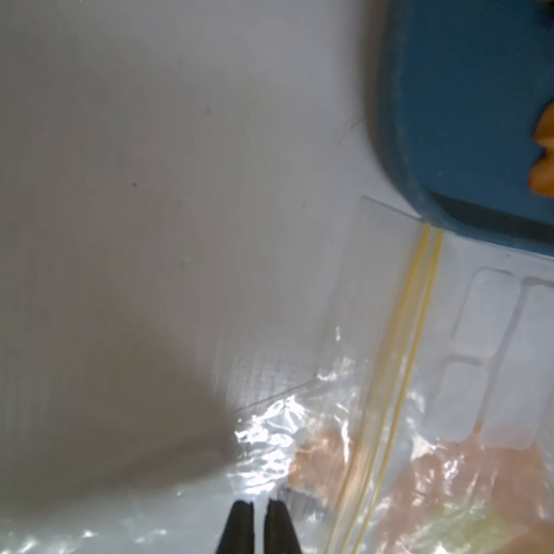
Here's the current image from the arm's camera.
- my fingertips and the blue tray seen at x=479, y=60: how far apart?
[A] 275 millimetres [B] 126 millimetres
- [B]
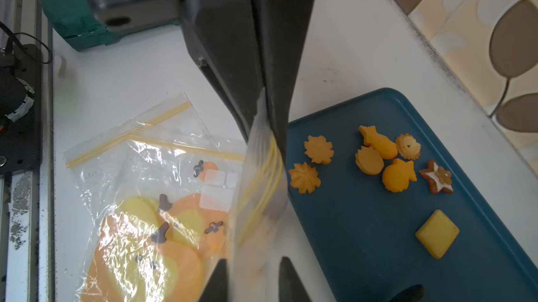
- my fingertips and the yellow square seen at x=438, y=232: how far apart?
[A] 103 millimetres [B] 182 millimetres [C] 322 millimetres
- [C]
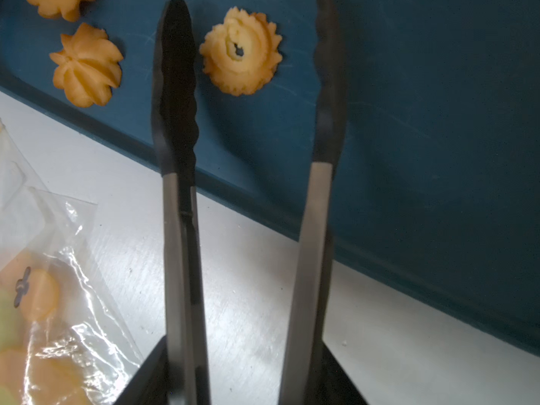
- my fingertips and the blue tray seen at x=464, y=201: how far apart?
[A] 249 millimetres [B] 130 millimetres [C] 908 millimetres [D] 475 millimetres
- [B]
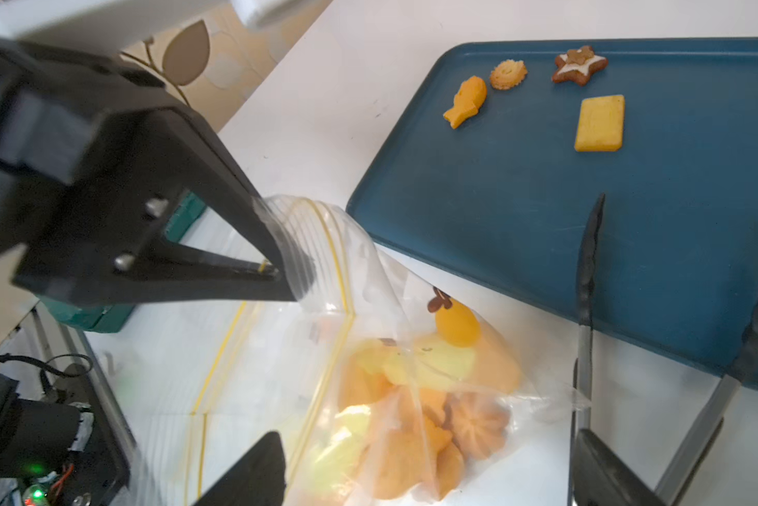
- my fingertips and the blue tray seen at x=753, y=116: how far apart?
[A] 335 millimetres [B] 519 millimetres
- [A]
